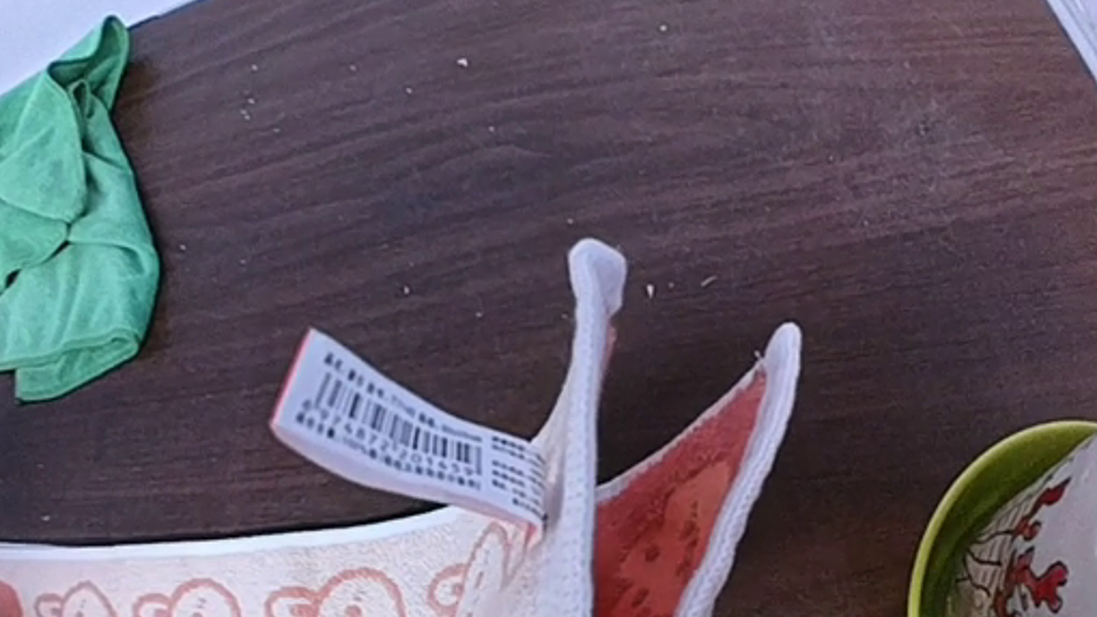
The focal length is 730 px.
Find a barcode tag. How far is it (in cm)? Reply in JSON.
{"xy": [345, 415], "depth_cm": 10.4}
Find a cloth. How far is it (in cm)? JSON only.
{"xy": [44, 235], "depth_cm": 35.1}
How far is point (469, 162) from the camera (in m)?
0.335
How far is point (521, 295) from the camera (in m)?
0.302
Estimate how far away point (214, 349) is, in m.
0.323
